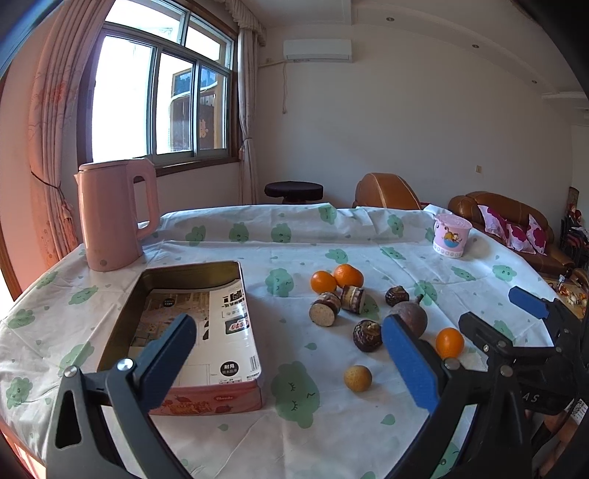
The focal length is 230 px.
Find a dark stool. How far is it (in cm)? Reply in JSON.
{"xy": [295, 192], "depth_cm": 208.5}
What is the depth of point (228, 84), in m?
1.835
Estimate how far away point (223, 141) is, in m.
2.106
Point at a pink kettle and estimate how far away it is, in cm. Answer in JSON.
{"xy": [111, 231], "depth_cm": 33.6}
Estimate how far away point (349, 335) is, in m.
0.245
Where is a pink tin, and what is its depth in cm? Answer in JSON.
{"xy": [451, 230], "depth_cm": 41.1}
